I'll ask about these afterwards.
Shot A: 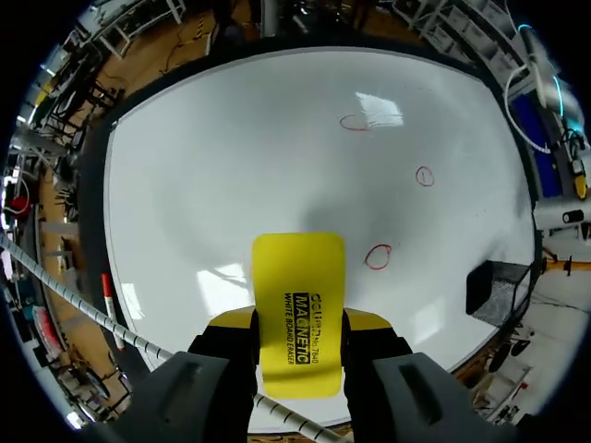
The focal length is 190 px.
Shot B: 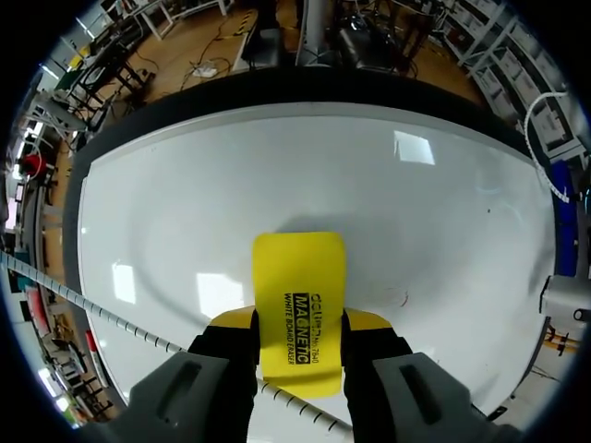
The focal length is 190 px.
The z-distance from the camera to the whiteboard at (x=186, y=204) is 136 millimeters.
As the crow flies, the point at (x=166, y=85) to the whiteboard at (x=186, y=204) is 1893 millimeters.
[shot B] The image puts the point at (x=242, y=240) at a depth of 133 millimeters.
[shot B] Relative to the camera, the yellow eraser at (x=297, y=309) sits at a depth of 91 millimeters.
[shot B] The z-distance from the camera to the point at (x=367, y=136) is 138 millimeters.
